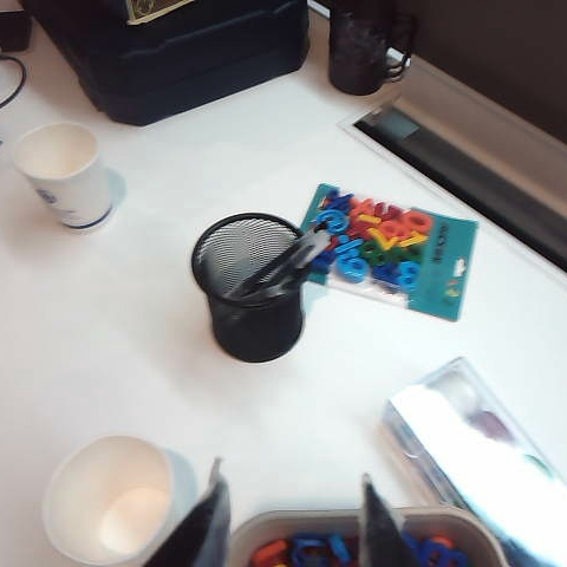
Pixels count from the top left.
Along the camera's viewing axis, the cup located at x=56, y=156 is 0.51 m out.
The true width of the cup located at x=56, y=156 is 0.06 m.
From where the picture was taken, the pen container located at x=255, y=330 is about 0.42 m away.
